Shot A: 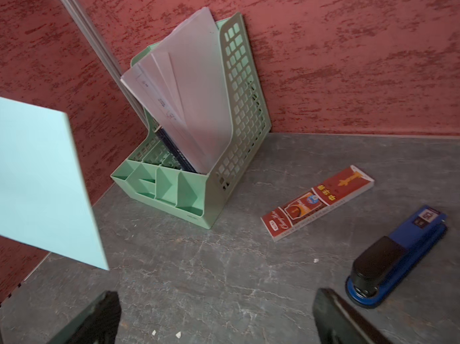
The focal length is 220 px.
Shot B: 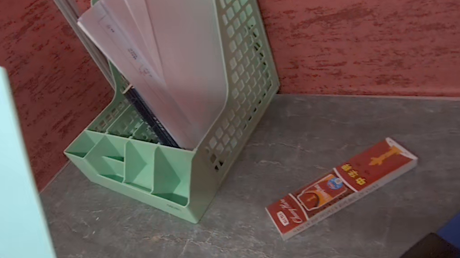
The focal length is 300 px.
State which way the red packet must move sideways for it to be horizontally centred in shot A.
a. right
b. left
b. left

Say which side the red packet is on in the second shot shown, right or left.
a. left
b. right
b. right

